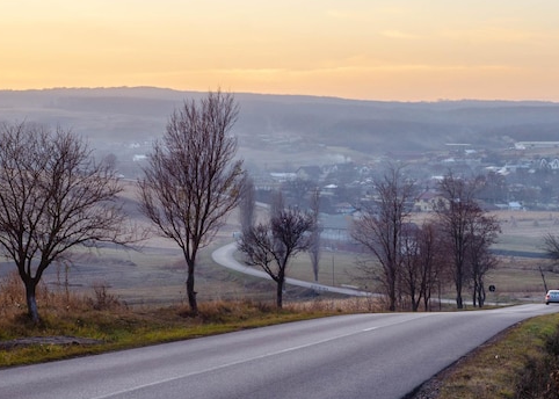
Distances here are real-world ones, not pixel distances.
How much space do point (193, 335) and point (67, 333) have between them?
2940 mm

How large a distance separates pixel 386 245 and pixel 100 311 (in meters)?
37.1

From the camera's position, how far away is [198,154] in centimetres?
2818

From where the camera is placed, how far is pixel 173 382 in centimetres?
1295

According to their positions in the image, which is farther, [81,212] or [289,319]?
[289,319]

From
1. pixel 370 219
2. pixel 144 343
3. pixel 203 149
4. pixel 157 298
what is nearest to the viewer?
pixel 144 343

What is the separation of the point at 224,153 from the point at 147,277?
156 ft

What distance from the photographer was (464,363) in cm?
1722

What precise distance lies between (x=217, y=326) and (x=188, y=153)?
647cm

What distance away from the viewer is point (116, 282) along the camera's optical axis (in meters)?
68.8

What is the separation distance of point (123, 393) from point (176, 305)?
639 inches

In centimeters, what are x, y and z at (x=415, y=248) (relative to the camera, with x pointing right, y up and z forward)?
(975, -353, 6243)

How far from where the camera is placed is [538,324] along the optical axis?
1140 inches

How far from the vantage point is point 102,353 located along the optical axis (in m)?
17.0

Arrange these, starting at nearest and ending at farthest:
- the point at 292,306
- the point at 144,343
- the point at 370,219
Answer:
the point at 144,343
the point at 292,306
the point at 370,219

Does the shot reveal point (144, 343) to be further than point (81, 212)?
No

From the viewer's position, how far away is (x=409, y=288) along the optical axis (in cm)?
6049

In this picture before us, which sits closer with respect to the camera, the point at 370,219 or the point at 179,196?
the point at 179,196

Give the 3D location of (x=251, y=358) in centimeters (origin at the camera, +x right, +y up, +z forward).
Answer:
(-52, -294, 1613)

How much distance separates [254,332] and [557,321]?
45.7ft

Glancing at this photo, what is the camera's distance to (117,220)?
77.3 ft

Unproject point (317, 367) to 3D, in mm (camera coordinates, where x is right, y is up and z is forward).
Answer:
(662, -2945, 15354)

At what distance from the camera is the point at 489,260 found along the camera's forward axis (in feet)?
247
